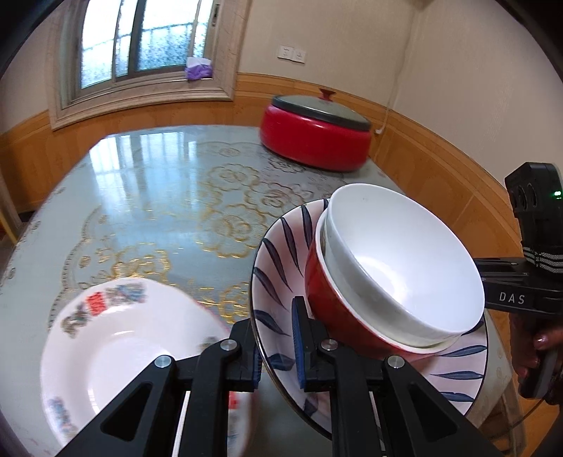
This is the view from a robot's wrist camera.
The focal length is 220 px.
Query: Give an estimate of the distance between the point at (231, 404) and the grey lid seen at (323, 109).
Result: It's about 550 mm.
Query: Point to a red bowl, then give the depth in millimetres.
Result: (327, 299), 99 mm
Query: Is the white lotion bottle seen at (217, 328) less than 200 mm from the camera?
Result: I don't see a white lotion bottle.
